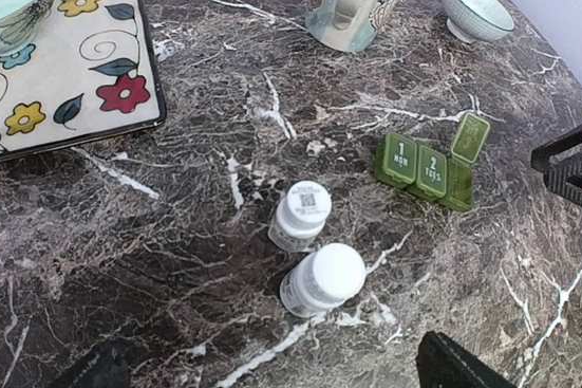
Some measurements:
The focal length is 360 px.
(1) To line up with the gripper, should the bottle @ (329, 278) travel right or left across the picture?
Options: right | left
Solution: left
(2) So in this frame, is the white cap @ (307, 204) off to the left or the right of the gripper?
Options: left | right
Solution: right
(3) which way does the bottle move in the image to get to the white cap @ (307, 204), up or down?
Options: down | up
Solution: up
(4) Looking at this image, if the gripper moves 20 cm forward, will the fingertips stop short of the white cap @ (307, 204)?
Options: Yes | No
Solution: No
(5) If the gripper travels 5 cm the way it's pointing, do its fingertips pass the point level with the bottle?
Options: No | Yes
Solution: No
